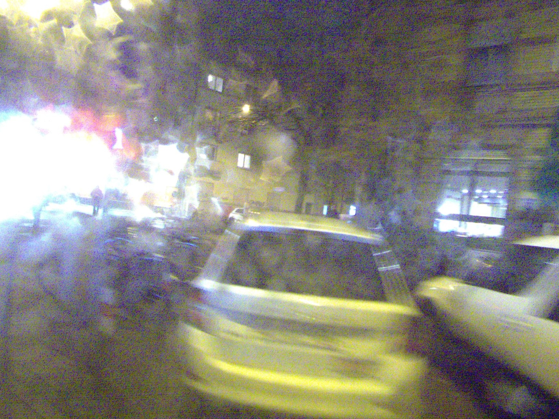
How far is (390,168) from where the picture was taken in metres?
7.54

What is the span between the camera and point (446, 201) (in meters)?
10.6

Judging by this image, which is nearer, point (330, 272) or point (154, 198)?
point (330, 272)

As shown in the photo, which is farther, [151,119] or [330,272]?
[330,272]

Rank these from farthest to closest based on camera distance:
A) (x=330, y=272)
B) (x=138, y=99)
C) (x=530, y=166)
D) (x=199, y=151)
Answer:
(x=199, y=151)
(x=530, y=166)
(x=330, y=272)
(x=138, y=99)

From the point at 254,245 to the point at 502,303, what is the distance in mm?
2096

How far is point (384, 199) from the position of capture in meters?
7.65

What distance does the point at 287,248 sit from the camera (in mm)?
2425

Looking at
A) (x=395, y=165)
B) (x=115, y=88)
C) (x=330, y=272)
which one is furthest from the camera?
(x=395, y=165)

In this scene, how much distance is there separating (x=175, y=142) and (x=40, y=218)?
21.2m

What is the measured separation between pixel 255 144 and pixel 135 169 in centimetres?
1245

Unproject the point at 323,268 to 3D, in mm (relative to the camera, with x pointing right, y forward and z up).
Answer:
(432, 3386, -558)

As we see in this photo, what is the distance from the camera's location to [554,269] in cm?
248

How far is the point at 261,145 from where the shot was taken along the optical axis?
35505 mm

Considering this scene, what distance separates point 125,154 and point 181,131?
16.3 ft

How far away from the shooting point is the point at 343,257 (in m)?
2.43

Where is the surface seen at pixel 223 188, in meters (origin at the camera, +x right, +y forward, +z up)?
(-5.42, 33.37, 1.99)

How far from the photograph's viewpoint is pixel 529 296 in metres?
2.64

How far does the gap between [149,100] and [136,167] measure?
2603 centimetres

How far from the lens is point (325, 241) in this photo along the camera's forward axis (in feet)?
7.98

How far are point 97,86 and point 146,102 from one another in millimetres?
416

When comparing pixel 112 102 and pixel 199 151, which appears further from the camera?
pixel 199 151

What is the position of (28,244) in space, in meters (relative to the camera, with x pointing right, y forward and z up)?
(-5.64, 7.58, -0.75)
